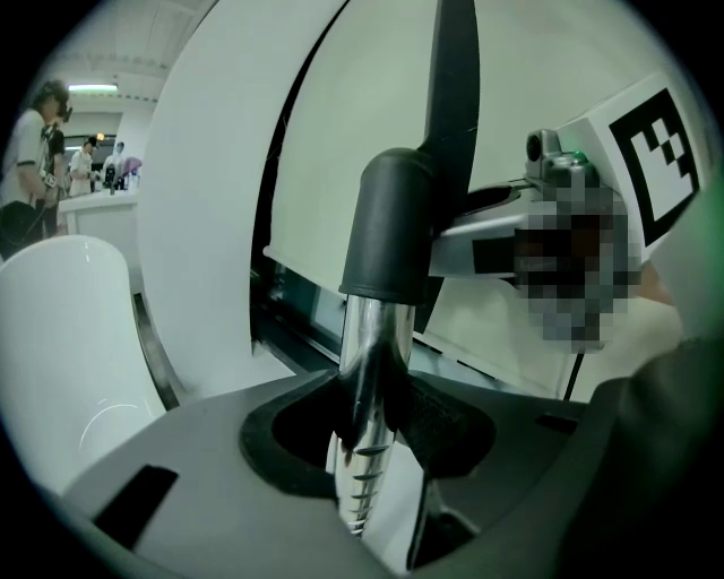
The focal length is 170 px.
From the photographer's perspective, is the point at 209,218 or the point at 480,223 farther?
the point at 209,218

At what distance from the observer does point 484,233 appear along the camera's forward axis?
0.067m

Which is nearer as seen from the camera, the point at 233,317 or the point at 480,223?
the point at 480,223

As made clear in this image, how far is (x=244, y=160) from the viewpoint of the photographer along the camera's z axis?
208 mm

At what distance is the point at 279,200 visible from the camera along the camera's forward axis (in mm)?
269

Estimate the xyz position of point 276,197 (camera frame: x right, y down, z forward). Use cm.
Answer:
(-15.8, -16.5, 27.2)

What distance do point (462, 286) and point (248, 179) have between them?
35.7 centimetres

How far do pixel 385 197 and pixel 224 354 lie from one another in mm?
463

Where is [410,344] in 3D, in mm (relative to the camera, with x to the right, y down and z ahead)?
(23, 28, 80)

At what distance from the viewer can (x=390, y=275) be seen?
7.1 cm

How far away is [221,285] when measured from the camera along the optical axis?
0.268 m

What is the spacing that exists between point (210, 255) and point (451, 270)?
0.342 meters

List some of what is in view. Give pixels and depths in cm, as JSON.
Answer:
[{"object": "chrome wand", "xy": [370, 351], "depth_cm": 7.4}]

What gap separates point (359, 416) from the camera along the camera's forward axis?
0.075 m

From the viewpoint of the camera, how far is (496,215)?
6.2 cm

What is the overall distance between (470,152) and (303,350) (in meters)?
0.536

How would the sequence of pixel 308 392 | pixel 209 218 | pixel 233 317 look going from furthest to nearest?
pixel 233 317, pixel 209 218, pixel 308 392

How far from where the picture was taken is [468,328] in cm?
17.0
